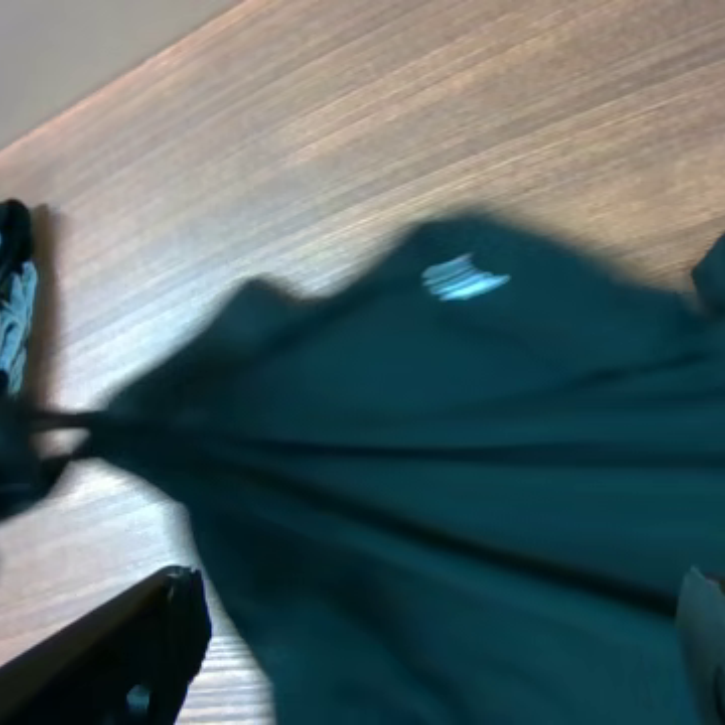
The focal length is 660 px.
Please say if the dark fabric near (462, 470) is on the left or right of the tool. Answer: right
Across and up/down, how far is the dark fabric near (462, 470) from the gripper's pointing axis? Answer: right: 11 mm and down: 156 mm
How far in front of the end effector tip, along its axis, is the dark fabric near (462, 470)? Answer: 264 mm
